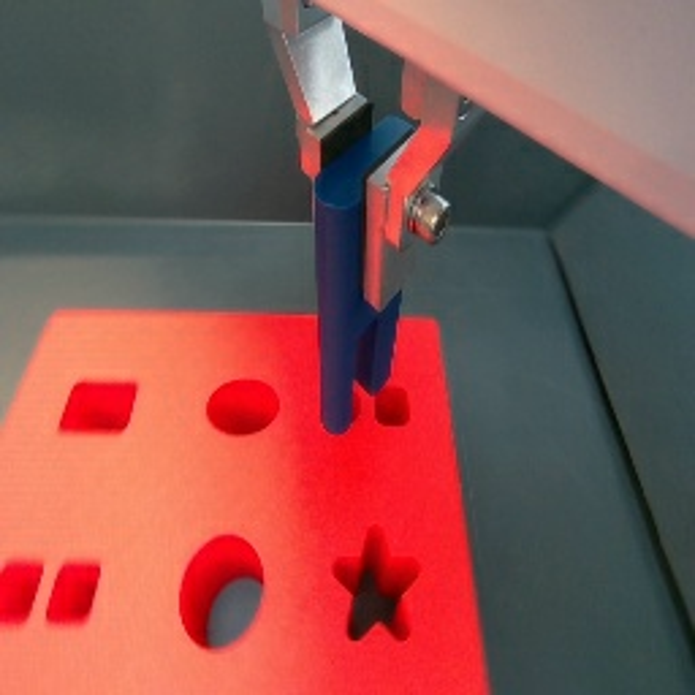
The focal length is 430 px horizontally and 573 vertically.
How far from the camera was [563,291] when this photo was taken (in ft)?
1.108

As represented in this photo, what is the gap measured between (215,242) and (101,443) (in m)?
0.177

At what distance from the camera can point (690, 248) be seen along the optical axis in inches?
10.75

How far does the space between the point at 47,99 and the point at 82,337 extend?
0.169 meters

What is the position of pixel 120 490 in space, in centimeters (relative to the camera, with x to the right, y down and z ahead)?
(-10.3, 5.1, 19.8)

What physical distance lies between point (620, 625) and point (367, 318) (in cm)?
19.2

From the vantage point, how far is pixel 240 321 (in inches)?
9.80

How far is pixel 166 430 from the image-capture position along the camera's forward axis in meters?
0.214

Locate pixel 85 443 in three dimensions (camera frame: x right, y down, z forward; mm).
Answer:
(-126, 36, 209)

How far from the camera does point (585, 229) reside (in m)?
0.336

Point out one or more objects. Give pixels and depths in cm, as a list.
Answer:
- star (370, 590): 21.9 cm

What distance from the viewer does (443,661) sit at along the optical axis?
169 millimetres

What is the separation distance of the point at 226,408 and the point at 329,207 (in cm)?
14.2

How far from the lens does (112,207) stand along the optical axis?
0.361 m

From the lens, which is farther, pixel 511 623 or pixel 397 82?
pixel 397 82

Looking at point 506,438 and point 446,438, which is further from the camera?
point 506,438

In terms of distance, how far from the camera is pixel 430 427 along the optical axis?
0.720 feet

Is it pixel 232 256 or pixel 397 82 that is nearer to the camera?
pixel 397 82
